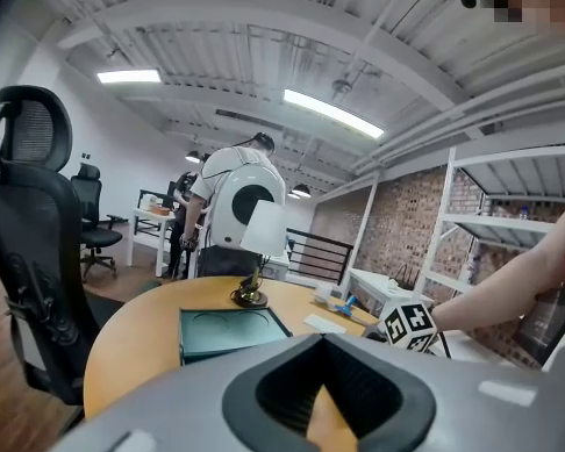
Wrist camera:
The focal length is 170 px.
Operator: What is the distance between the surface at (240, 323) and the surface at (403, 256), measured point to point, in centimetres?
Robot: roughly 229.2 centimetres
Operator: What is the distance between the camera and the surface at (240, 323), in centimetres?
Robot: roughly 39.1 centimetres
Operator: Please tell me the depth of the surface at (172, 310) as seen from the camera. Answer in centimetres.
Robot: roughly 47.4 centimetres
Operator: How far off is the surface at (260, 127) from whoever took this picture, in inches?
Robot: roughly 124.9 inches
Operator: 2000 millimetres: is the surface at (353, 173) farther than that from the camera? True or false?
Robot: true
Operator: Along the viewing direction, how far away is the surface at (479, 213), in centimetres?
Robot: roughly 96.8 centimetres
